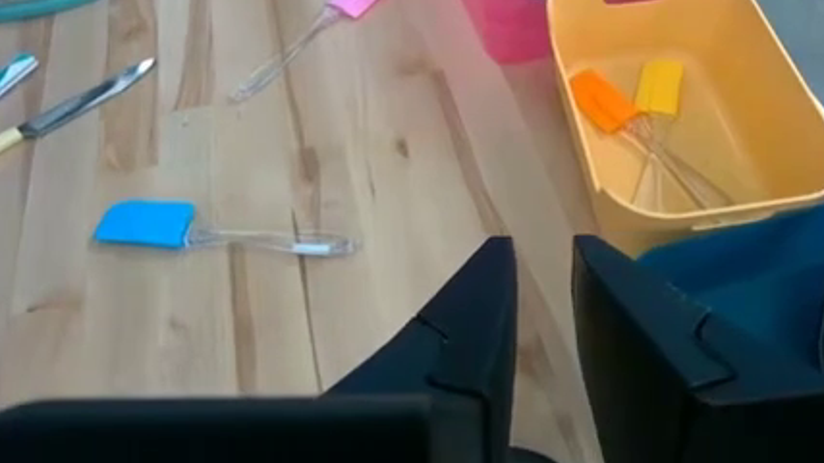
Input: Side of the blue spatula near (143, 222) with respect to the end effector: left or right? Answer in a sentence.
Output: To reach the blue spatula near (143, 222), the hand has to go left.
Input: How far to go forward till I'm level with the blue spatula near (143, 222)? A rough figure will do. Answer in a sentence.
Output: Measured along the approach axis, the fingertips are short of the blue spatula near (143, 222) by 0.28 m.
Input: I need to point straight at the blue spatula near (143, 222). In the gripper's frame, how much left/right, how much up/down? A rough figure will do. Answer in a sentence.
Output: The alignment correction needed for the blue spatula near (143, 222) in gripper coordinates is 0.24 m left and 0.13 m down.
